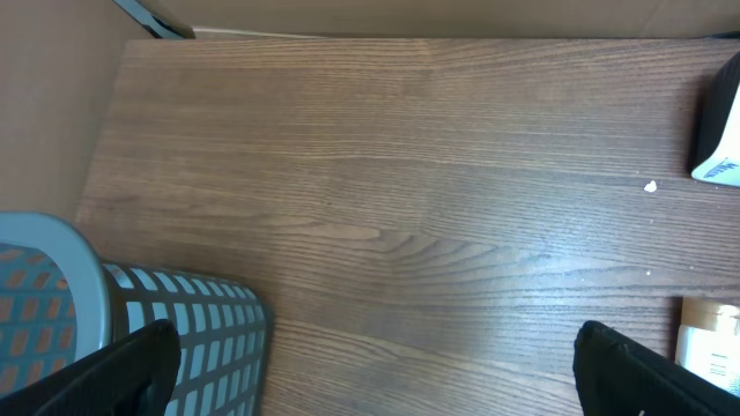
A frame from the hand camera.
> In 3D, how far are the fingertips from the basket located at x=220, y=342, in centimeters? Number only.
27
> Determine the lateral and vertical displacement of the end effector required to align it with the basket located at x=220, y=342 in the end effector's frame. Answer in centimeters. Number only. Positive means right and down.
[-13, 17]
